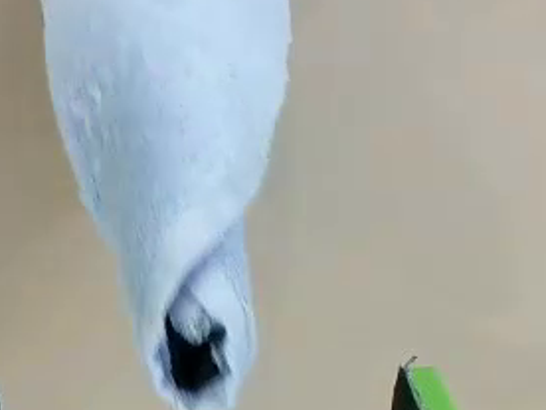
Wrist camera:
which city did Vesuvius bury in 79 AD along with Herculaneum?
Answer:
Pompeii
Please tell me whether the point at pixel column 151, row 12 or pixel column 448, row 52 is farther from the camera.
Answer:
Pixel column 448, row 52.
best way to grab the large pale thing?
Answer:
Pinch a loose edge or fold gently and lift slowly so it doesn't unravel.
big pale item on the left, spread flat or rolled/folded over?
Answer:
rolled/folded over
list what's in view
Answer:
whitish-blue cloth, beige surface, green and black piece at the edge
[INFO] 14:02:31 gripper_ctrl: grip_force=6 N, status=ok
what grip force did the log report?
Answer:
6 N
